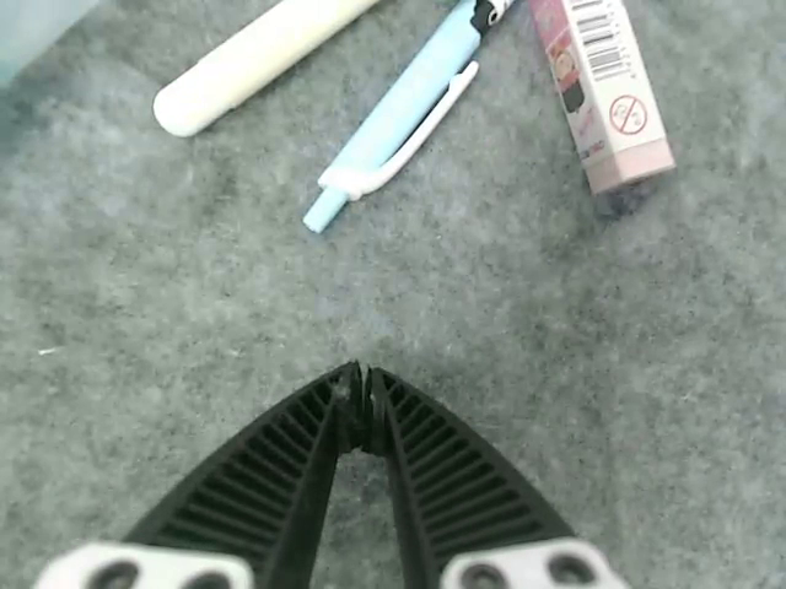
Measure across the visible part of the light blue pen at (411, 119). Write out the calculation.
Physical size ~ 1.5 cm
Endpoints: (383, 97), (430, 134)
Size in the image = sqrt((430 - 383)**2 + (134 - 97)**2) = 60 px
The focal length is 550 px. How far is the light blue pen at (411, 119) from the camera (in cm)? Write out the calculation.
Depth = focal length * physical size / size in the image = 550 * 1.5 / 60 = 13.8 cm
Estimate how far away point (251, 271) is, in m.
0.13
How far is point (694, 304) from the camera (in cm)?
15.4
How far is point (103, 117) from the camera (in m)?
0.13
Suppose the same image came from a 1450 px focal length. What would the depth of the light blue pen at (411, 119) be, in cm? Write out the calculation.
Depth = focal length * physical size / size in the image = 1450 * 1.5 / 60 = 36.2 cm
